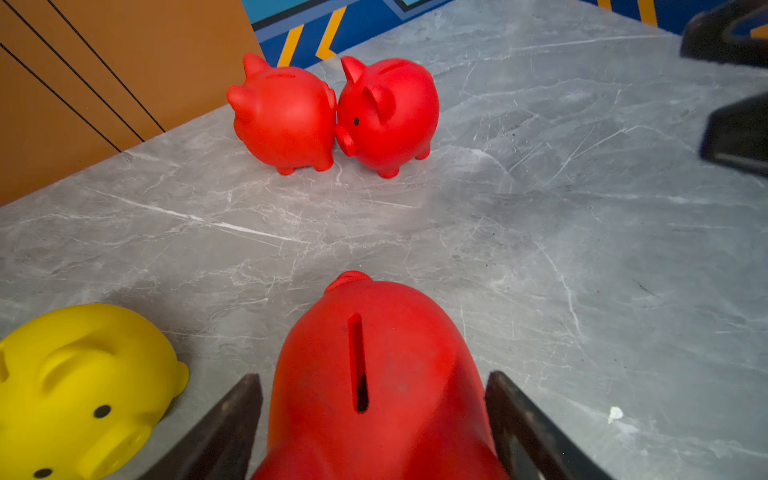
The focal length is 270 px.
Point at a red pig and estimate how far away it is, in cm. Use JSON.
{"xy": [377, 409], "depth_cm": 8.9}
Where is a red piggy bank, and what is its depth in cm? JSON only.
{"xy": [388, 112], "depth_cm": 25.3}
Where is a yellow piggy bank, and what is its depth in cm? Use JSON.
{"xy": [94, 375], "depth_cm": 16.6}
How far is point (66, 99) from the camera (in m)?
0.37
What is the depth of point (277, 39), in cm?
45.0
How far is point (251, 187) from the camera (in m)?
0.35
